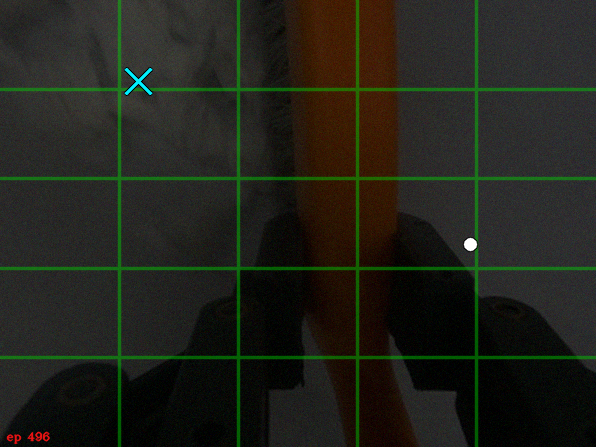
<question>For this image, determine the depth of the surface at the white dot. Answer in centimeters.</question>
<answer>16.2 centimeters or so.</answer>
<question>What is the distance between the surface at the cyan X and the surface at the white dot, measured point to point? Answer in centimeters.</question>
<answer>The distance is about 14.8 centimeters.</answer>
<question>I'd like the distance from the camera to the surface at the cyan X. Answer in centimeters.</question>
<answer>It's roughly 16.2 centimeters from the lens.</answer>
